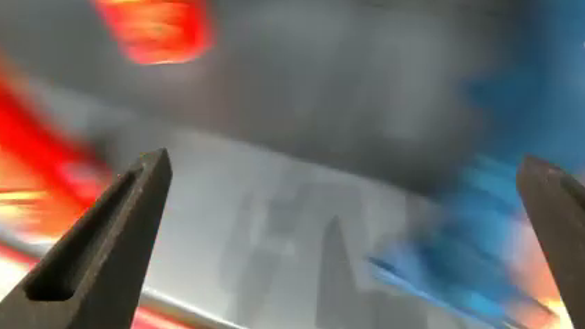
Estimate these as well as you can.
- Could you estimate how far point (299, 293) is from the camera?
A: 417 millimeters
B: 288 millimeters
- B
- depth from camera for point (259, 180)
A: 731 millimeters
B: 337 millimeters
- B
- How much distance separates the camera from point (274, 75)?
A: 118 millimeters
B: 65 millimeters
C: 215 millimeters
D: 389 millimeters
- D
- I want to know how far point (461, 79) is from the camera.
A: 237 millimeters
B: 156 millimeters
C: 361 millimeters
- C
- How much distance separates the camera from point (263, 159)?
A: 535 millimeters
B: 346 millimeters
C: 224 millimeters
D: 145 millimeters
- B
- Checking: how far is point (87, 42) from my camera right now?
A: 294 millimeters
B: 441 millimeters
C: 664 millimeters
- B
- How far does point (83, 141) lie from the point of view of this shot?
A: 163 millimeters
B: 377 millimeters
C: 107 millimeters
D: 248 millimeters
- B
